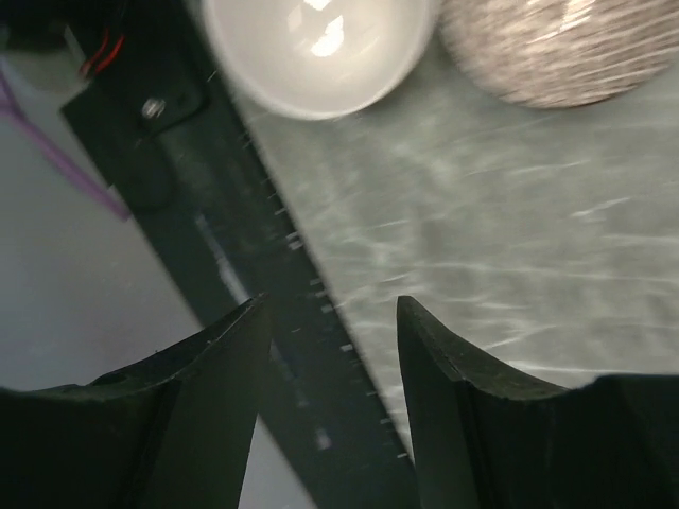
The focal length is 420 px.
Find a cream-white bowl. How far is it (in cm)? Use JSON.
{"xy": [312, 58], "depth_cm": 25.8}
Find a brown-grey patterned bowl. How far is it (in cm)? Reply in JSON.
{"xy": [541, 53], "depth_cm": 20.5}
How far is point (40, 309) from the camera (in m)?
0.391
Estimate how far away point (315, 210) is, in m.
0.307
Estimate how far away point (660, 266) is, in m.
0.274
